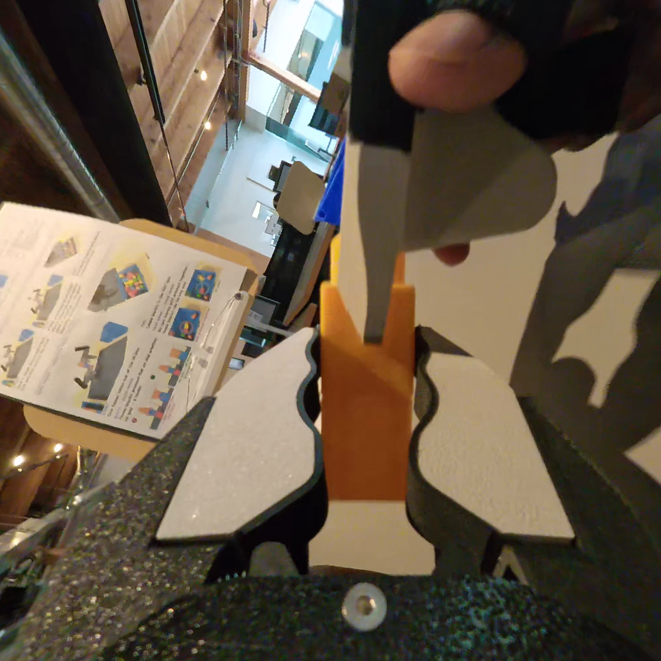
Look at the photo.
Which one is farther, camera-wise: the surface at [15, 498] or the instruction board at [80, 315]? The surface at [15, 498]
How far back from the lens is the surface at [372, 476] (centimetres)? Approx. 11.8 cm
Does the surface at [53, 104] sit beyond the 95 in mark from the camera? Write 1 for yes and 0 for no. 1
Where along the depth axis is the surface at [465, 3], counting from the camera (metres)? Approx. 0.077 m
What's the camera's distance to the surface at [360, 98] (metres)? Approx. 0.085 m
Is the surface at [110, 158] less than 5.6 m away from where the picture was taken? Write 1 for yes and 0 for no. 1
